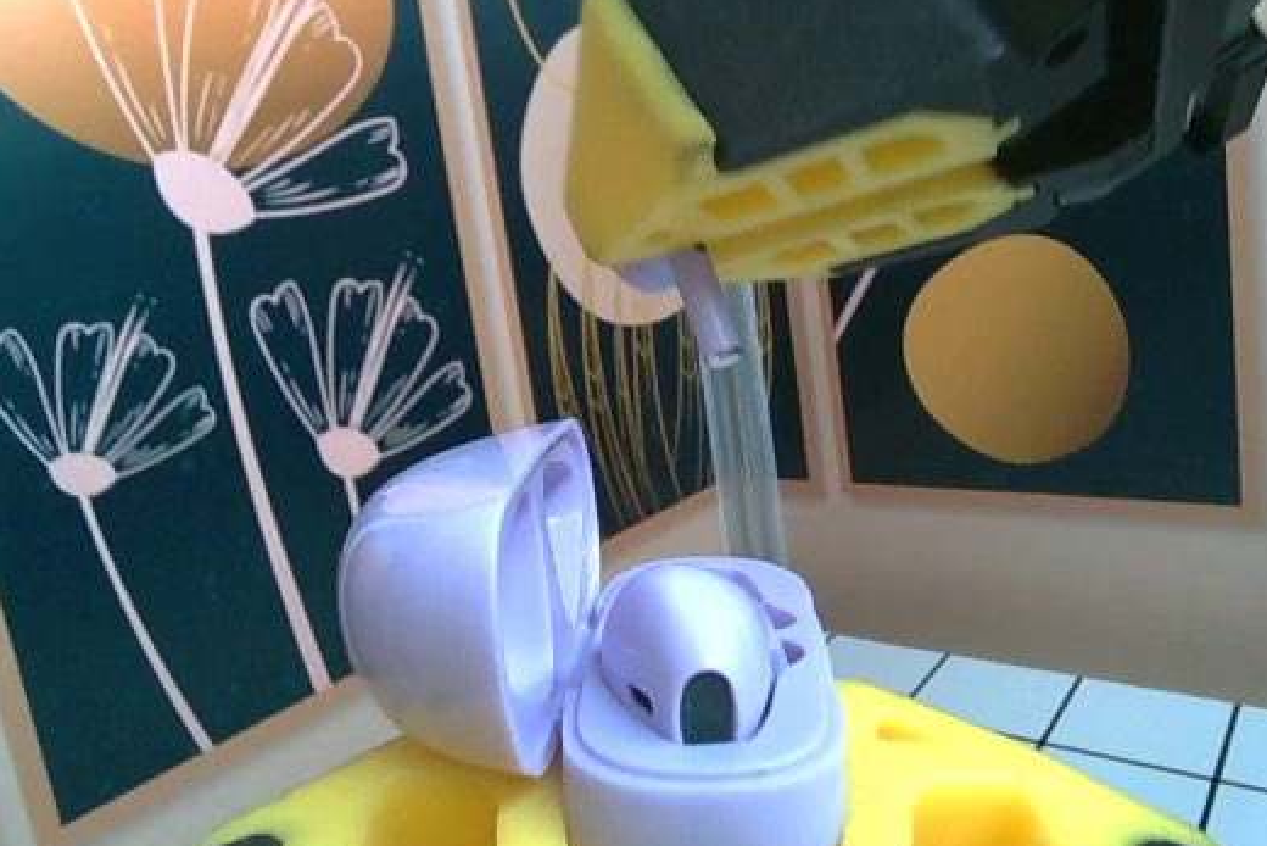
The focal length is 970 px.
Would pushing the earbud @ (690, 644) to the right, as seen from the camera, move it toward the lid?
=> no
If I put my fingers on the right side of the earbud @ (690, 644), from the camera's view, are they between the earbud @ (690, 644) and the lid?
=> no
